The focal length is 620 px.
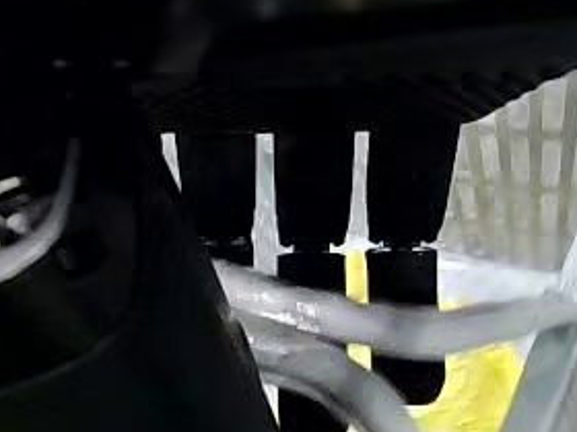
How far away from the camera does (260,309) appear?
0.11 meters

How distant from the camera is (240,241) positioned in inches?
5.03

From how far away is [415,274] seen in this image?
134mm

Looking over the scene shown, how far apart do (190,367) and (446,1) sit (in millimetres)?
46

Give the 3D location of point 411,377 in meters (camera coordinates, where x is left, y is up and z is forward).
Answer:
(-0.027, -0.035, 0.132)

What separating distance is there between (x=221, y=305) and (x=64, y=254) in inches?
1.01

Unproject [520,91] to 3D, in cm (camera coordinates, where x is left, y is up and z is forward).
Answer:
(-2.7, 1.4, 7.7)

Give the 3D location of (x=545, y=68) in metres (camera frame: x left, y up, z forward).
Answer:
(-0.026, 0.014, 0.068)

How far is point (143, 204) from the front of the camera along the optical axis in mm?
66

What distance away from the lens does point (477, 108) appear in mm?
86

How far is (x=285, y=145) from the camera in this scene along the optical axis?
0.11 m

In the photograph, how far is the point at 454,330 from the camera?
0.428ft

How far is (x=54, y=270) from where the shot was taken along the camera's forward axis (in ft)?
0.19

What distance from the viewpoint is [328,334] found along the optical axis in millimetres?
112
